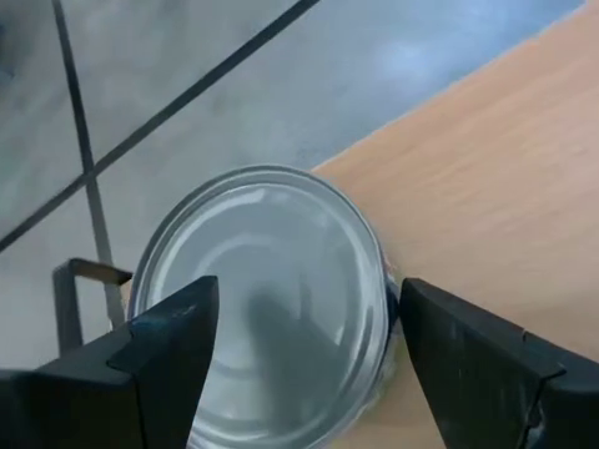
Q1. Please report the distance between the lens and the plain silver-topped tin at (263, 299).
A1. 0.112 m

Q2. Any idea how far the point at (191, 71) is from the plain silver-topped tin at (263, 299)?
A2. 1.727 m

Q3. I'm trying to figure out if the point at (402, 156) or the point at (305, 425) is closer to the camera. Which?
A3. The point at (305, 425)

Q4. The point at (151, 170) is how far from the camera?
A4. 1.571 m

